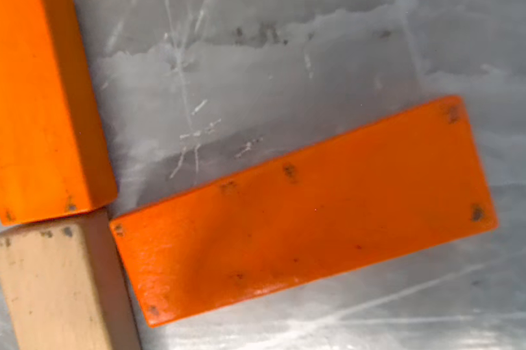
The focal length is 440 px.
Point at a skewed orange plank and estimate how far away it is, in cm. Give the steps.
Position in the image: (301, 209)
Endpoints: (123, 263), (479, 160)
Span in the image = sqrt((479 - 123)^2 + (263 - 160)^2) = 371 px
Actual span ≈ 9.0 cm
Depth = focal length * actual span / span in the image = 440 * 9.0 / 371 = 10.7 cm
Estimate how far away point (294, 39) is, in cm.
11.2
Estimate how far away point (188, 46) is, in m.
0.118
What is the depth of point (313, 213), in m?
0.104
